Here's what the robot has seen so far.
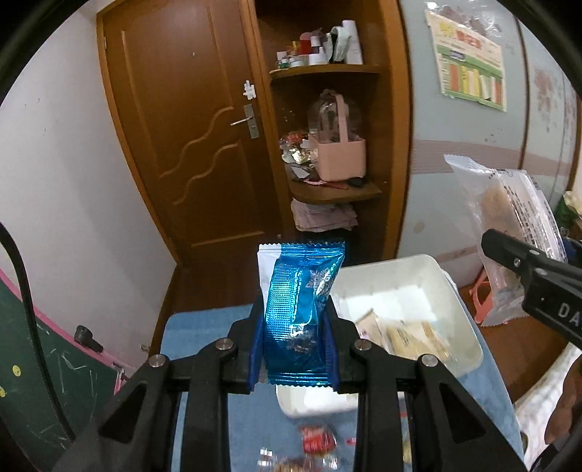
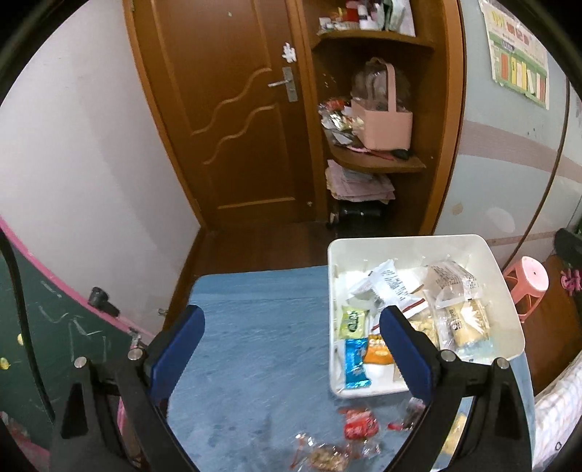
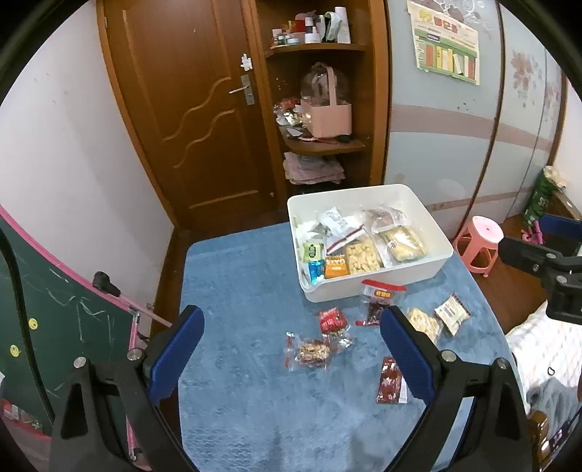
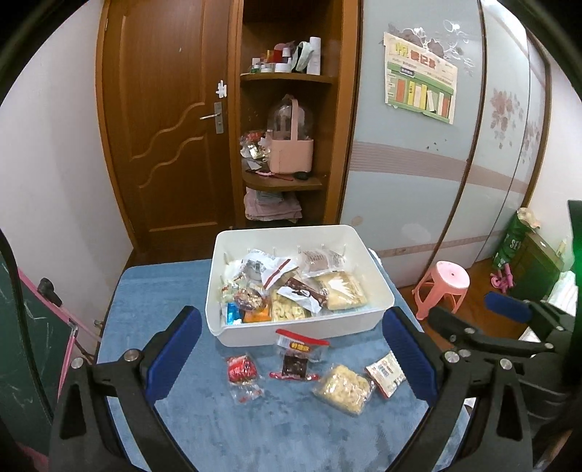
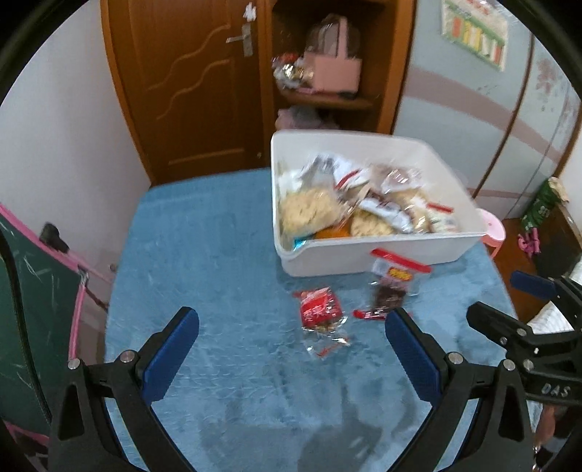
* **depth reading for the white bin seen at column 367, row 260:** 25.9cm
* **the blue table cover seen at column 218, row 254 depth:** 31.1cm
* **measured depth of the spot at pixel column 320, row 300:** 24.1cm
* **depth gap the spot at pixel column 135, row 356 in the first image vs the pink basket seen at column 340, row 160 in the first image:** 15.1cm
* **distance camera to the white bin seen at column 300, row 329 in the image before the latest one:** 33.3cm
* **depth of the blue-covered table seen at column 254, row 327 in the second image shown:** 37.0cm
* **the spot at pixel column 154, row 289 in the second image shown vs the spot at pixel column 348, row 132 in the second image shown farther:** The spot at pixel column 154, row 289 in the second image shown
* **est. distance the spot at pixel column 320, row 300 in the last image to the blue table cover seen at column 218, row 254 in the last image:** 16.1cm
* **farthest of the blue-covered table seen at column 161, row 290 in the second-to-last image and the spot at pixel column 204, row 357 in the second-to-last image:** The blue-covered table seen at column 161, row 290 in the second-to-last image
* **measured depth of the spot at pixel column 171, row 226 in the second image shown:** 121.8cm
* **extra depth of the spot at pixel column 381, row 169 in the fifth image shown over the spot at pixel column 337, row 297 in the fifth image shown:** 8.3cm
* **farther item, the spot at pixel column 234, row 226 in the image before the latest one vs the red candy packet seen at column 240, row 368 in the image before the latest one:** The spot at pixel column 234, row 226 in the image before the latest one
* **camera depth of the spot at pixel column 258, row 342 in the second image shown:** 34.9cm
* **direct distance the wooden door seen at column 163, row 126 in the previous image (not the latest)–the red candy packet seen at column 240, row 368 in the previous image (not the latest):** 132.0cm
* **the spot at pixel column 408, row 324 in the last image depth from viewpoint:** 8.7cm
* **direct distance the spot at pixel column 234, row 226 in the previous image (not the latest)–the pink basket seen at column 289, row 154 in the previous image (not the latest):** 84.0cm
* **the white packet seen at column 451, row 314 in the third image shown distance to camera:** 33.3cm
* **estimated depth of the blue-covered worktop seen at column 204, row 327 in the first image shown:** 43.7cm
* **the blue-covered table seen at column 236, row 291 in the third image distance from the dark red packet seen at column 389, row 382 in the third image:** 34.9cm
